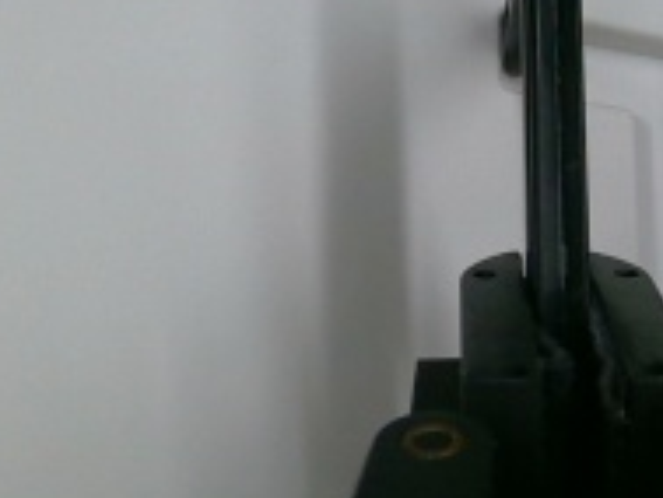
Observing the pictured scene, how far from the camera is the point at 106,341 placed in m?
0.154

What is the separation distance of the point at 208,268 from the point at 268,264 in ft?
0.041

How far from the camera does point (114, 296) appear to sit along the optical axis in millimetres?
158

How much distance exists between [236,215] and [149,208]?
0.018 m

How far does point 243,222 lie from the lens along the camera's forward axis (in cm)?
17.3

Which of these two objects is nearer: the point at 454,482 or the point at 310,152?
the point at 454,482

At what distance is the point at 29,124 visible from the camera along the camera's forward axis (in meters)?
0.161

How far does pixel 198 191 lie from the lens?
17.2 cm

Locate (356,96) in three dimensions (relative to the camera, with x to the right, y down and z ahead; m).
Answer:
(0.006, -0.036, 0.185)

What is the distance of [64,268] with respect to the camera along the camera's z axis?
155mm

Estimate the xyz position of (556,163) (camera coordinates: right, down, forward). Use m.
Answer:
(0.028, -0.011, 0.093)

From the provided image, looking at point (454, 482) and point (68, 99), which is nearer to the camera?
point (454, 482)

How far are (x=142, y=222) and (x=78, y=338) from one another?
0.089 feet

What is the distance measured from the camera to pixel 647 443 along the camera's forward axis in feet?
0.232

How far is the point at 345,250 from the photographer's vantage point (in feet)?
0.579

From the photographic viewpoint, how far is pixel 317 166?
0.179m

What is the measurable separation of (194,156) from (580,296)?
0.105 metres

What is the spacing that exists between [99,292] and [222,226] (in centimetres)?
2.9

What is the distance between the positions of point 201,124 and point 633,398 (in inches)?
4.97

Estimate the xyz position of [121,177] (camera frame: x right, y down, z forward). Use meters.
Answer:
(-0.042, -0.015, 0.167)
